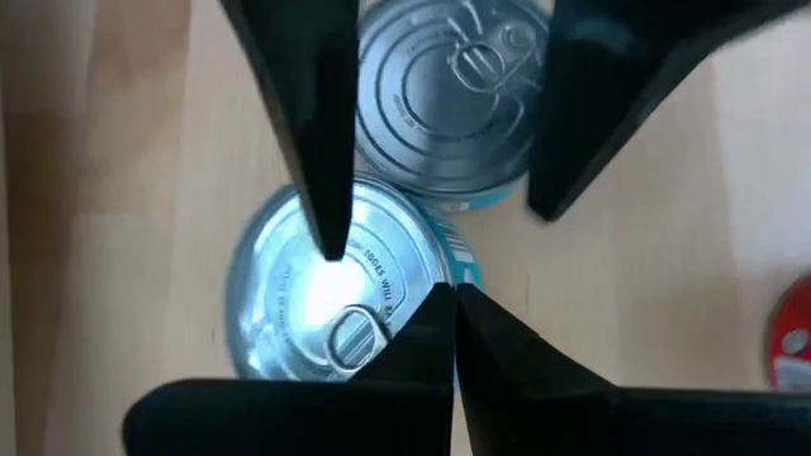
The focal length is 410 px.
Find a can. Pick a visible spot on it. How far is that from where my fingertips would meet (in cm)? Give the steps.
Where the fingertips would meet: at (447, 303), depth ~ 11.0 cm
Can: at (317, 310), depth ~ 11.8 cm
Forward = object depth - fingertip depth = 11.8 - 11.0 = 0.8 cm
Right of the fingertips ~ -3.7 cm
Down from the fingertips ~ 0.4 cm
Distance = sqrt(forward**2 + right**2 + down**2) = sqrt(0.8**2 + (-3.7)**2 + 0.4**2) = 3.8 cm
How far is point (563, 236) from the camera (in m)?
0.17
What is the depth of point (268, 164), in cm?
17.8
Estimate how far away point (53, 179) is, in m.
0.18
